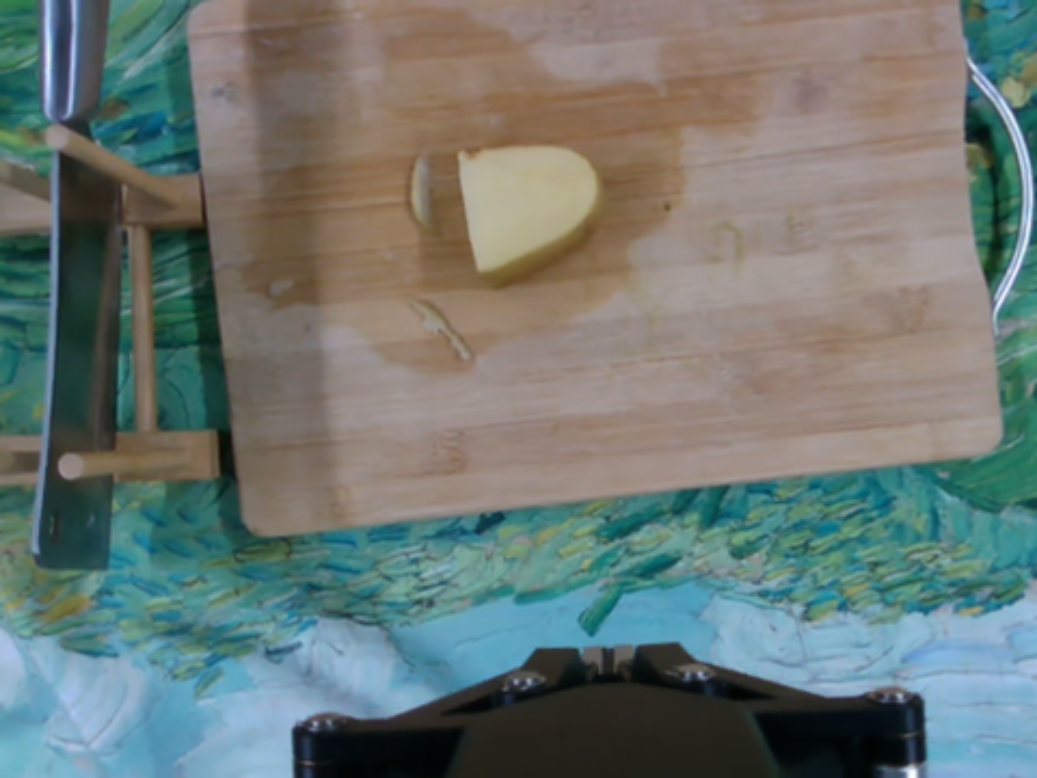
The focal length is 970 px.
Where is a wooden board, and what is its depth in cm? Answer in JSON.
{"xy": [750, 344], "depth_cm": 42.5}
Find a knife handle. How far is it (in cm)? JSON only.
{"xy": [63, 104], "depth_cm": 34.7}
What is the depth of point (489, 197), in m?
0.399
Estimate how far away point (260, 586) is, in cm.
44.0
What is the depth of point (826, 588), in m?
0.442
